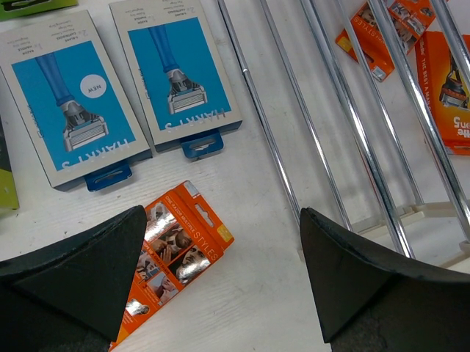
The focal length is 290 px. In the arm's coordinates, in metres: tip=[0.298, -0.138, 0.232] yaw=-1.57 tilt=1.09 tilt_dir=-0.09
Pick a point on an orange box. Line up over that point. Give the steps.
Orange box: pixel (186, 237)
Where the gripper would land: (201, 225)
Error right in the picture ≈ -0.016 m
Error up in the picture ≈ -0.015 m
Picture right, in the arm's axes = (cos(yaw), sin(yaw)) = (cos(-1.57), sin(-1.57)) = (0.001, -1.000)
Picture up, in the arm's axes = (-sin(yaw), cos(yaw)) = (1.000, 0.001)
Move = error right · picture right + error up · picture up = -0.016 · (0.001, -1.000) + (-0.015) · (1.000, 0.001) = (-0.015, 0.016) m
Target = tip + move = (0.298, -0.138) + (-0.015, 0.016) = (0.283, -0.122) m
Length of the move = √((-0.015)² + 0.016²) = 0.022 m
Already lined up (within 0.02 m)? 0.022 ≥ 0.02, so no
